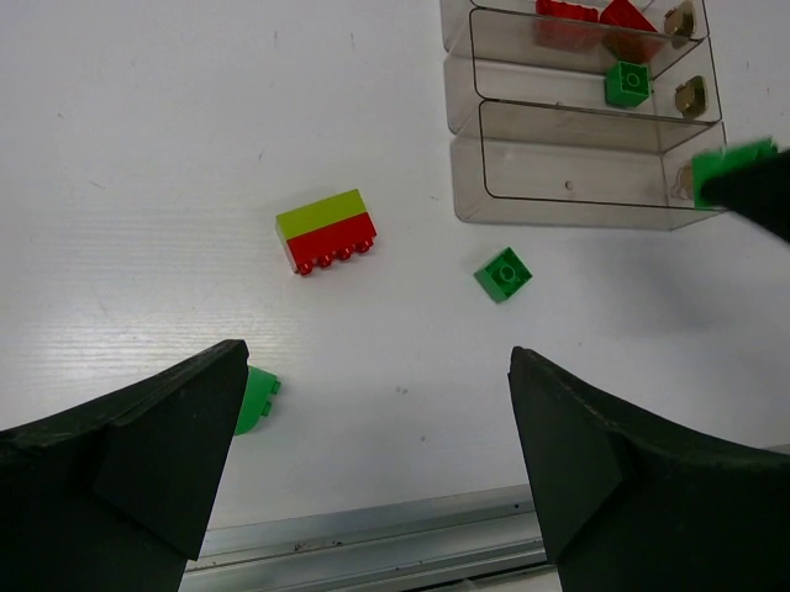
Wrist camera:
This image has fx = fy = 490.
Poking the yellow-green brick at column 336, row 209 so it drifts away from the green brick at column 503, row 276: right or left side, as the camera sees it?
Right
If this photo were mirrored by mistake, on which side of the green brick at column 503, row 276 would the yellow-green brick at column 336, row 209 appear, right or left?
Right
